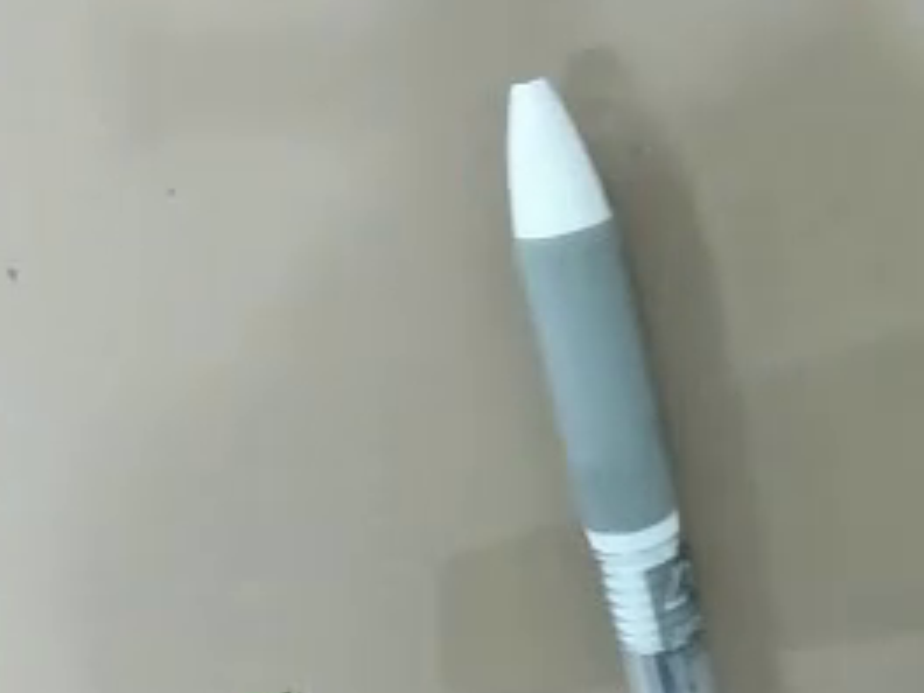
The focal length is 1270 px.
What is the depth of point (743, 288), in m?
0.14
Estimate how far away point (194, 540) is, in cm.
16.3
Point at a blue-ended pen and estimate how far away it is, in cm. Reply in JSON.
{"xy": [572, 267], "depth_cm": 13.6}
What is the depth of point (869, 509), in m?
0.15
